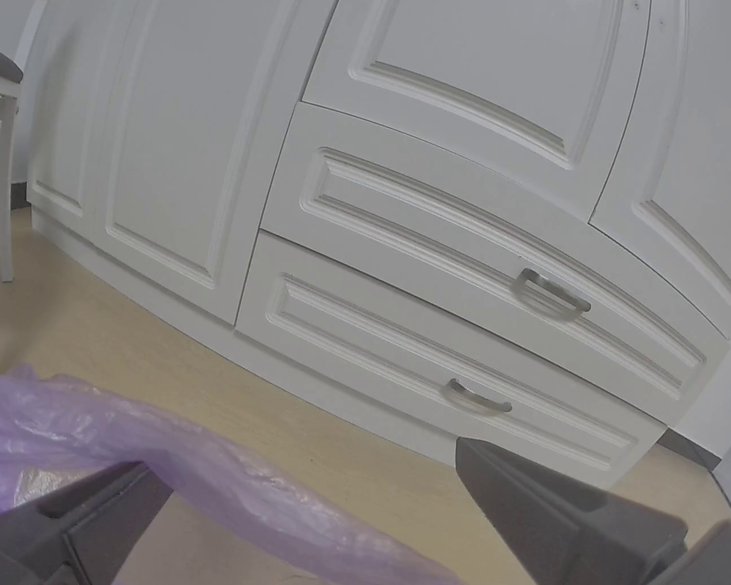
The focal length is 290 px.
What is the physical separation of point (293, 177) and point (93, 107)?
489 mm

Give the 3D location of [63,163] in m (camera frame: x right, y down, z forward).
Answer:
(-0.667, -0.307, 0.417)

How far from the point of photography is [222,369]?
1.553 feet

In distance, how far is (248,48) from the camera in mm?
317

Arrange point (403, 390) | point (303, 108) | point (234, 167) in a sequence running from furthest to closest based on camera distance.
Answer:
point (403, 390) → point (234, 167) → point (303, 108)

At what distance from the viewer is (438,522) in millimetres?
373

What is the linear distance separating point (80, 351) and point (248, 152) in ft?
1.396

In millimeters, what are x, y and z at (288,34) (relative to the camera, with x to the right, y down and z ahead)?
(-88, -346, 306)

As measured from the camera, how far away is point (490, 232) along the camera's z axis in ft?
1.134

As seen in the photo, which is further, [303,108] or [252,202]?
[252,202]

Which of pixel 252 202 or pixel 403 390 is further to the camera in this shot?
pixel 403 390

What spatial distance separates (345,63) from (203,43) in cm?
23.5

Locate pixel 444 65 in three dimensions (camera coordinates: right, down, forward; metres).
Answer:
(0.103, -0.267, 0.299)

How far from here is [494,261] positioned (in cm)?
35.4

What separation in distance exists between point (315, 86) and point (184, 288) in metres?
0.387

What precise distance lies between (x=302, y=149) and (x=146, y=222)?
1.058ft

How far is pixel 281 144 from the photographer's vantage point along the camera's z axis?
1.167ft

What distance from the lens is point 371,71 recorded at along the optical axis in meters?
0.312

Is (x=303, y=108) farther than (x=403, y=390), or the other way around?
(x=403, y=390)

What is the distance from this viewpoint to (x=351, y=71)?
1.033ft

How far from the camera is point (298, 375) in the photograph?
0.477 metres

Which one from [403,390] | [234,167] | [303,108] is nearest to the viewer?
[303,108]
